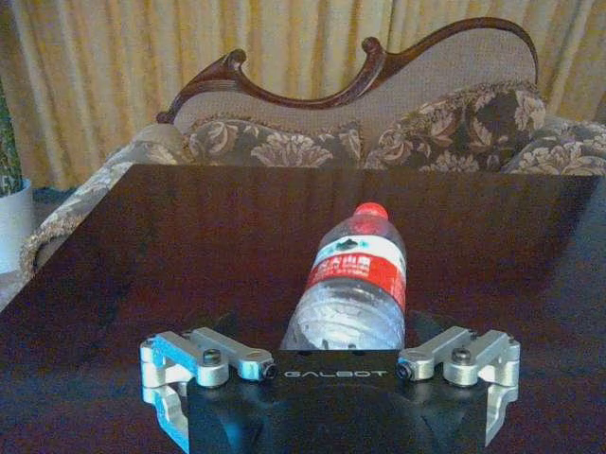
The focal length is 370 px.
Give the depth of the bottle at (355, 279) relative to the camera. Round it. It's 21 centimeters away.
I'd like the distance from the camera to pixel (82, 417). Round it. Around 20 centimeters.
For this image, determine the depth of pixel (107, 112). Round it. 205 centimeters.
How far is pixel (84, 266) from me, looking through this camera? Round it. Maybe 31 centimeters.
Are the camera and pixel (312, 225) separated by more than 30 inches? No
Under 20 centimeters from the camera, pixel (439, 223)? No
